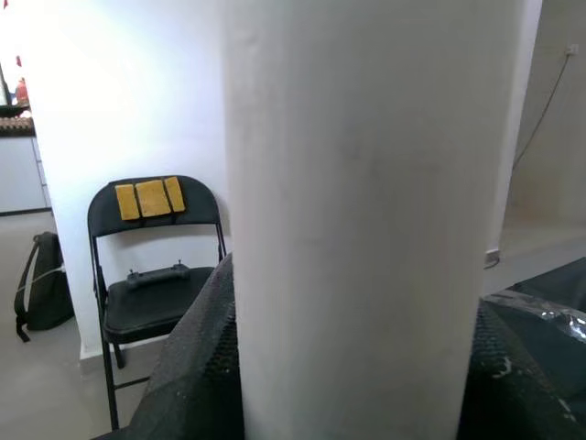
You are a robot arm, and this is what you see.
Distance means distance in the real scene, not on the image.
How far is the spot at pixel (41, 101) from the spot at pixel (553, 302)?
Measured point to point, the spot at pixel (41, 101) and the spot at pixel (553, 302) are 132cm apart.

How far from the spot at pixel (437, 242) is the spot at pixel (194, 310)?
The estimated distance from the spot at pixel (437, 242) to the spot at pixel (194, 310) is 5cm.

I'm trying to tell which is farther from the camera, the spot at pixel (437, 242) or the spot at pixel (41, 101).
Comparing the spot at pixel (41, 101) and the spot at pixel (437, 242), the more distant object is the spot at pixel (41, 101).

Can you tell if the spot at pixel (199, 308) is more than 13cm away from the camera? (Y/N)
N

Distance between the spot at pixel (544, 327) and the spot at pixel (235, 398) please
The spot at pixel (235, 398) lies at a distance from the spot at pixel (544, 327) of about 46cm.

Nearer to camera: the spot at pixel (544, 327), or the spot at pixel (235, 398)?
Measured from the camera, the closer of the spot at pixel (544, 327) and the spot at pixel (235, 398) is the spot at pixel (235, 398).

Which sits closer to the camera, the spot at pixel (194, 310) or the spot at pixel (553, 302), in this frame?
Weighing the spot at pixel (194, 310) against the spot at pixel (553, 302) for camera distance, the nearer is the spot at pixel (194, 310).

